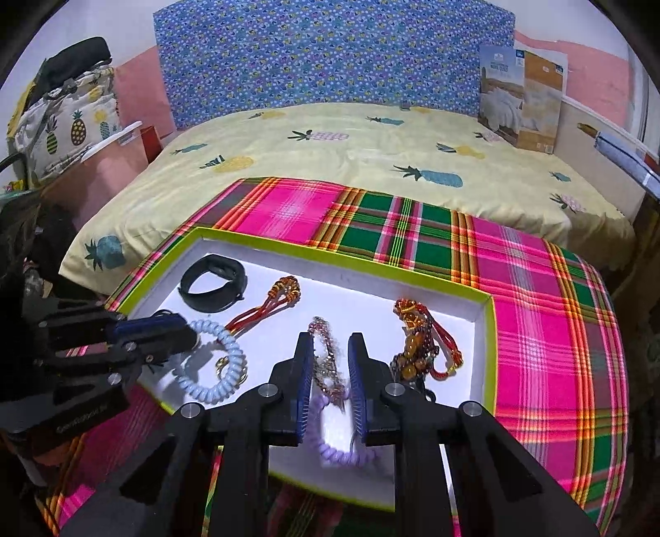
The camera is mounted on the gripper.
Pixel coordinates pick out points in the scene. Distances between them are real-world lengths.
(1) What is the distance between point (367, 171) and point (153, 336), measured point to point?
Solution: 534 millimetres
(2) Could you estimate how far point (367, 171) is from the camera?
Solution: 538 millimetres
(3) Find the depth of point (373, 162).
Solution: 582 millimetres
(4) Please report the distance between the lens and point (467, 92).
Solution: 976 millimetres
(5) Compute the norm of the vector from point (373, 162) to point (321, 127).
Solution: 408 millimetres
